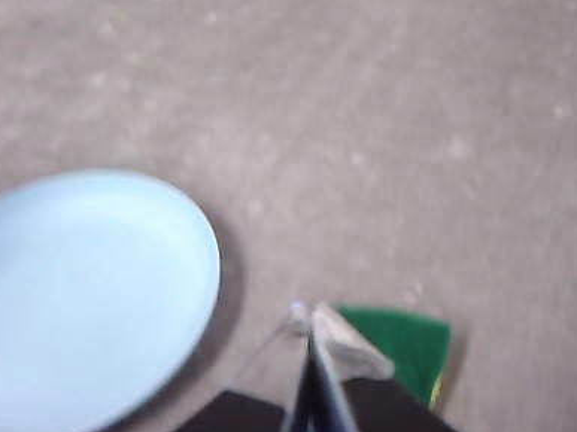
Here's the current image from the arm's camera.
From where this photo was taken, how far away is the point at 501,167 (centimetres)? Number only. 47.1
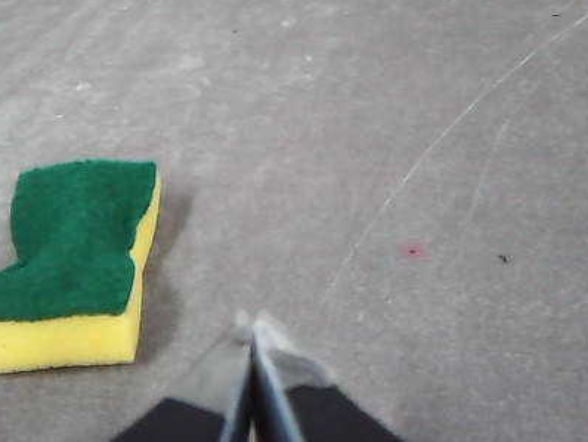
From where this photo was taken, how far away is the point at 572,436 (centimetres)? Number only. 22.5
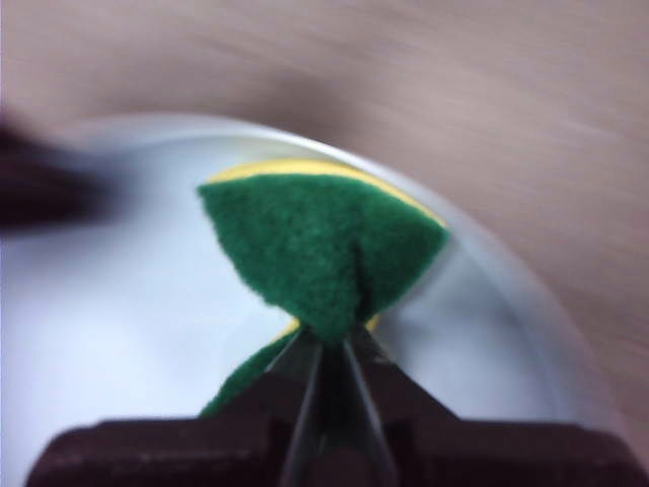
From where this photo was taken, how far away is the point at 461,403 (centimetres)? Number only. 23.3
